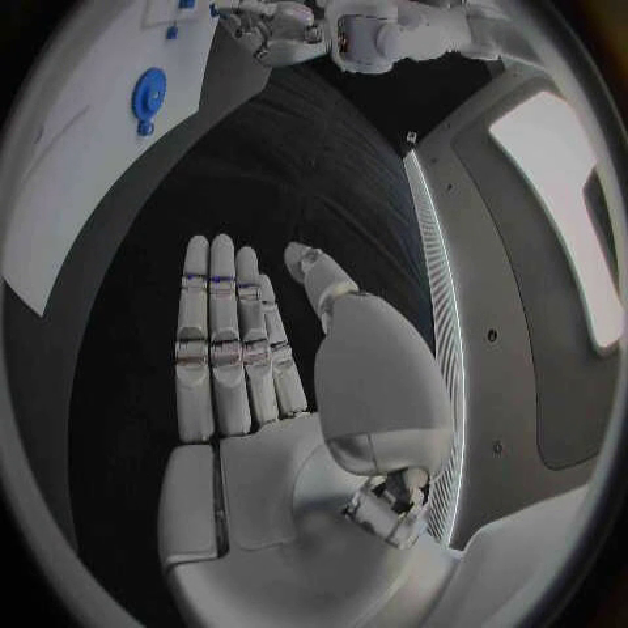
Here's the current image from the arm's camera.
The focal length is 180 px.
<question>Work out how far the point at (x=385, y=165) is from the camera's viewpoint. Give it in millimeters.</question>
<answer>1533 mm.</answer>
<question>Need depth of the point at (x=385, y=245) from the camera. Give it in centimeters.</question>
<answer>114.7 cm.</answer>
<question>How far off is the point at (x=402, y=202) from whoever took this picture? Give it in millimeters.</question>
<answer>1537 mm.</answer>
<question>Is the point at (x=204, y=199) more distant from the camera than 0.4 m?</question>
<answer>Yep.</answer>
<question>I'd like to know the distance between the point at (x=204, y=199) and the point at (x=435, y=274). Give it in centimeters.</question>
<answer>190.6 cm.</answer>
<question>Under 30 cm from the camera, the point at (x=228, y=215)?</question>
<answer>Nope.</answer>
